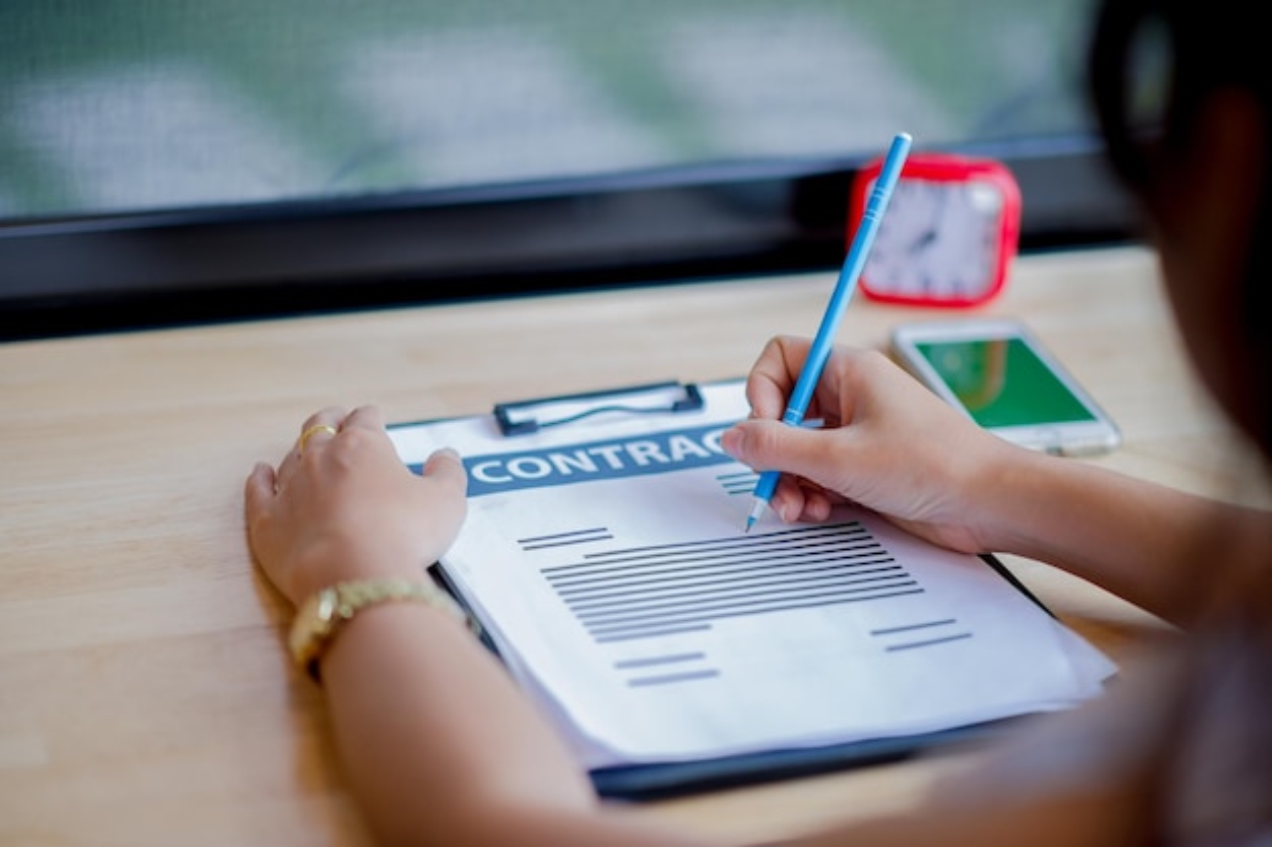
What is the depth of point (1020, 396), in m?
1.044
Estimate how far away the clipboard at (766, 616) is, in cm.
70.5
